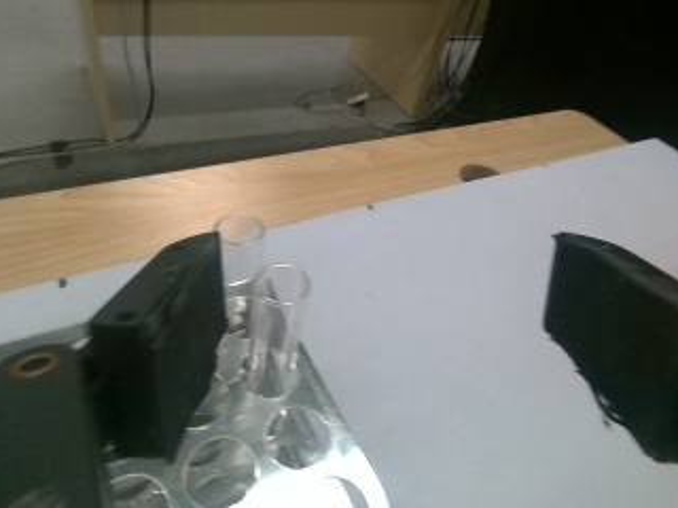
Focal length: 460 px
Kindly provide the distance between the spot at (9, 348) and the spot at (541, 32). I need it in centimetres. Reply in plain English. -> That's roughly 141 cm.
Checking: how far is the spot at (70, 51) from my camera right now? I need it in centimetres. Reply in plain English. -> The spot at (70, 51) sits about 184 cm away.
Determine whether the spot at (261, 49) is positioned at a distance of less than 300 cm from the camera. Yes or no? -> Yes.
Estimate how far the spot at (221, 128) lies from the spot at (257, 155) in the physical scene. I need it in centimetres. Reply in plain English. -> Around 20 cm, point to point.
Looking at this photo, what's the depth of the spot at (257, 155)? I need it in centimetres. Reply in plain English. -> Roughly 156 cm from the viewpoint.
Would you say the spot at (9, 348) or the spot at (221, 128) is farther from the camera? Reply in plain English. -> The spot at (221, 128) lies farther out.
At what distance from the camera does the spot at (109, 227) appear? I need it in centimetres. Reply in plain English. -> 30 cm from the camera.
